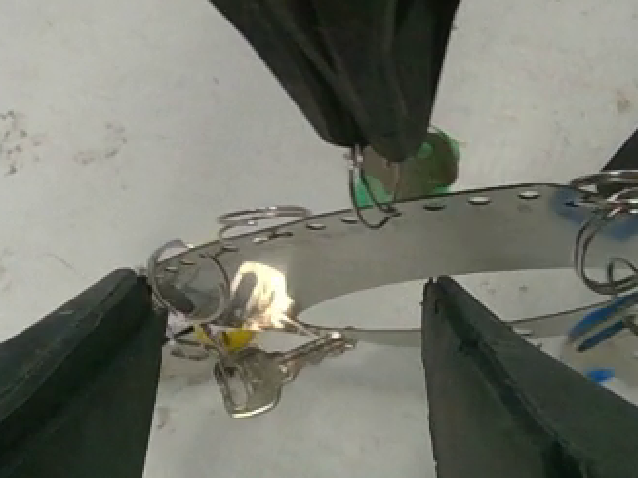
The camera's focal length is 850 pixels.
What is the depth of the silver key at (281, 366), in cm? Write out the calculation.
Real span ~ 4.6 cm
Edge pixels: (224, 395), (342, 336)
Span in the image = sqrt((342 - 224)**2 + (395 - 336)**2) = 132 px
Distance from the camera = focal length * real span / span in the image = 850 * 4.6 / 132 = 29.6 cm
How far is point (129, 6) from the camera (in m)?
0.419
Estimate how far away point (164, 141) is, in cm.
36.7
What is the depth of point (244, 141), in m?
0.357
